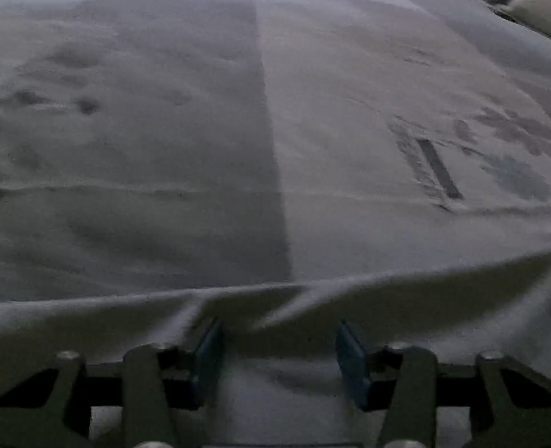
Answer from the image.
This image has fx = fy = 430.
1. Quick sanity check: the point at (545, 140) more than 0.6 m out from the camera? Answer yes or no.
no
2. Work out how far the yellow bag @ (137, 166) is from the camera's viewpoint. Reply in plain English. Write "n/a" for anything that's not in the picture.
n/a
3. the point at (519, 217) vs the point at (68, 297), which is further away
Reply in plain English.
Depth comparison of the point at (519, 217) and the point at (68, 297): the farther is the point at (519, 217).
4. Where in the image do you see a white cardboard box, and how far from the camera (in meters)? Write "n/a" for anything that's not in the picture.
n/a
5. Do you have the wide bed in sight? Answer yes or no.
yes
